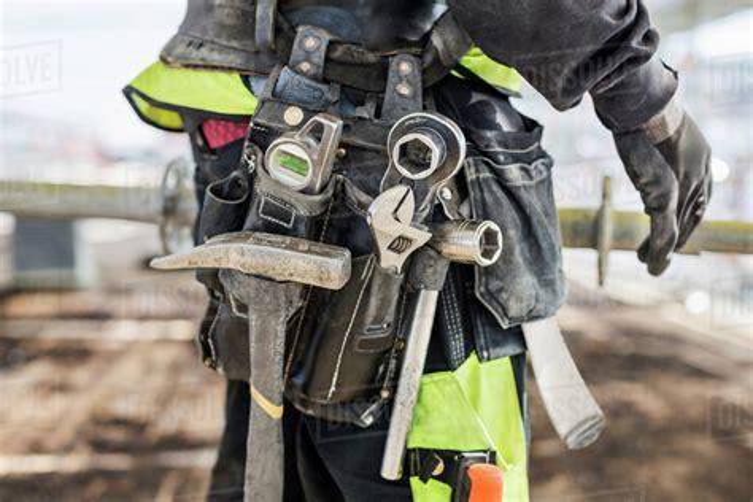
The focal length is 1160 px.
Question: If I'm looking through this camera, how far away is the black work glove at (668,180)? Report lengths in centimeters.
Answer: The camera is 117.3 centimeters from the black work glove at (668,180).

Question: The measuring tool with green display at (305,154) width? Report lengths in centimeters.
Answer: Around 5.5 centimeters, I'd say.

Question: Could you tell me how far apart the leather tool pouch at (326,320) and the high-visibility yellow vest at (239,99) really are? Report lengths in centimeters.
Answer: About 24.2 centimeters.

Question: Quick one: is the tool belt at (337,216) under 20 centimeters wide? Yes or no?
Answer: no

